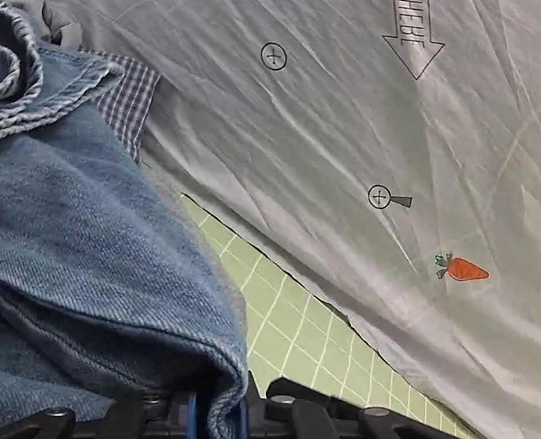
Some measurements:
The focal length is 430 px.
In terms of distance from the camera, does point x=303, y=14 exceed point x=164, y=100? Reply YES or NO.
NO

How far does point x=302, y=103 lie from the point of view of this shot? Roughly is fine. Don't use digits.
four hundred forty-six millimetres

How far into the scene is point x=501, y=167, counting from the camera? Roughly is fine. Don't use digits.
four hundred thirty millimetres

Can you measure point x=303, y=14 to point x=355, y=146? Roughly is fine. Don't use digits.
one hundred fifty millimetres

Depth reading at point x=355, y=146? Roughly is fine. Don't use digits.
four hundred fifty-eight millimetres

What distance is there between point x=302, y=103 and point x=164, y=100? Roughly is fine. Don't use digits.
one hundred fifty-seven millimetres

distance from camera to point x=129, y=75? Roughly is fine. Don't use digits.
four hundred thirty-one millimetres

